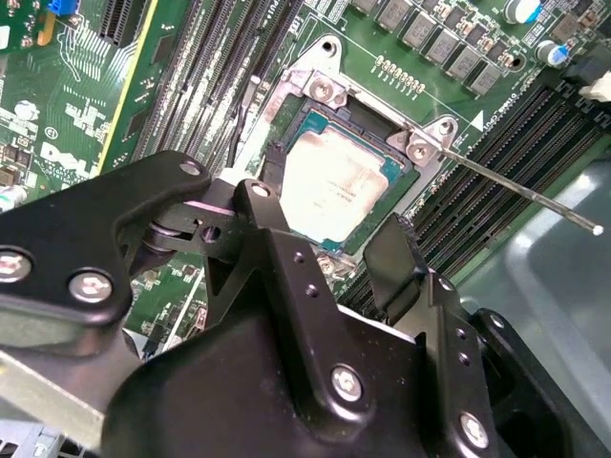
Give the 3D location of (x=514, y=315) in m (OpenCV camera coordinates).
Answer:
(0.090, 0.038, 0.161)

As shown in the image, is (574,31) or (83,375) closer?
(83,375)

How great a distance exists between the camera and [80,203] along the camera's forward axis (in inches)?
2.90

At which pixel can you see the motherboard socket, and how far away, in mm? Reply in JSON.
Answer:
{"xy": [320, 91], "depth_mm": 142}

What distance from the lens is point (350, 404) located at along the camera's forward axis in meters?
0.059

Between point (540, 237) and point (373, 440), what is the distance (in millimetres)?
145

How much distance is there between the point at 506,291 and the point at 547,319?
0.024 m

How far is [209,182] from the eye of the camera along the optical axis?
10.6cm

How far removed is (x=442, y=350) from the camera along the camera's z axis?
83mm

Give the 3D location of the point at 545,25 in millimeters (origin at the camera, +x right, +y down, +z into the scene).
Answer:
(84, -71, 131)

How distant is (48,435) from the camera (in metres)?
0.217

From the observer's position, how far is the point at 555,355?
0.138 metres

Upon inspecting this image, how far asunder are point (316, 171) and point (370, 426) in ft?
0.353

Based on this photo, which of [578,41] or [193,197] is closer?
[193,197]

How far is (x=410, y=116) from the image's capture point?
0.150 meters

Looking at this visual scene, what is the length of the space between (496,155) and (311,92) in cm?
8.1

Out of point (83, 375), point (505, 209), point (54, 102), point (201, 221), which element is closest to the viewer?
point (83, 375)

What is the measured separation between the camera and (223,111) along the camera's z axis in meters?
0.149
